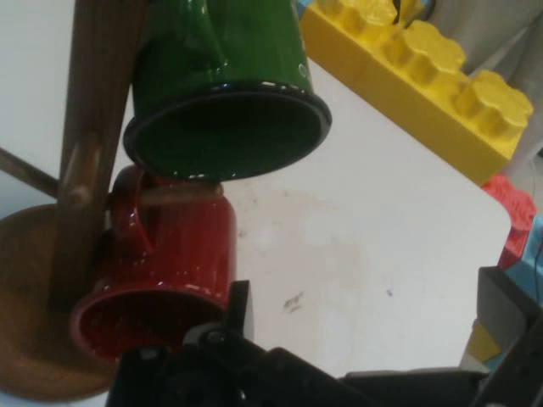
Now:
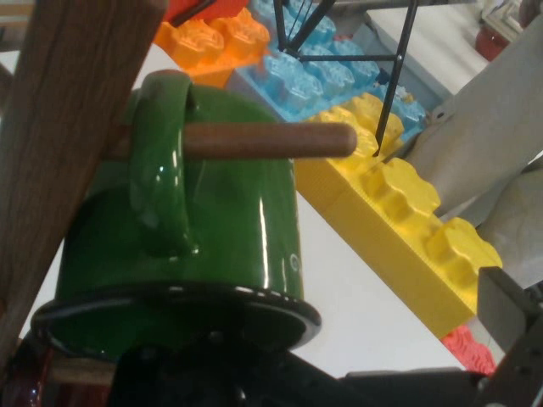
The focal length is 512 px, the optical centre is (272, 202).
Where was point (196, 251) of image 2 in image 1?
[226, 64]
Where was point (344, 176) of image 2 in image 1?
[365, 49]
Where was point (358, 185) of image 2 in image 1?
[381, 55]
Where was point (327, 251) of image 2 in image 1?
[353, 115]
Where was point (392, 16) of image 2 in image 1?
out of view
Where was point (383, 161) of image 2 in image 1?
[404, 27]
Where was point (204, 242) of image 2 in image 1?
[230, 58]
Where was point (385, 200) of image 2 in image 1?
[409, 65]
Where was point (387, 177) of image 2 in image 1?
[408, 41]
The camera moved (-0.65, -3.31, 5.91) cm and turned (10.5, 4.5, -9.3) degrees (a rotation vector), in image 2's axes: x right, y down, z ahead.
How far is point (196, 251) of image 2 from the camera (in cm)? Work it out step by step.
Same point in image 1: (226, 64)
Lens distortion: small
With the camera's turn undone = (226, 64) rotated by (-10.5, -4.5, 9.3) degrees = (202, 151)
Shift in y = 151 - 251 = -100 px
Pixels from centre = 151 - 202 = -51 px
Depth = (focal length · move down - pixels from centre · move ahead) / shift = (512 · (-3.31) - (-51) · 5.91) / (-100) = (-1694.72 - (-301.41)) / (-100) = -1393.31 / (-100) = 13.9 cm
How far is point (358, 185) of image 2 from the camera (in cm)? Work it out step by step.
Same point in image 1: (381, 55)
Lens distortion: small
With the camera's turn undone = (381, 55) rotated by (-10.5, -4.5, 9.3) degrees = (351, 169)
Shift in y = 169 - 185 = -16 px
Pixels from centre = 169 - 202 = -33 px
Depth = (focal length · move down - pixels from centre · move ahead) / shift = (512 · (-3.31) - (-33) · 5.91) / (-16) = (-1694.72 - (-195.03)) / (-16) = -1499.69 / (-16) = 93.7 cm
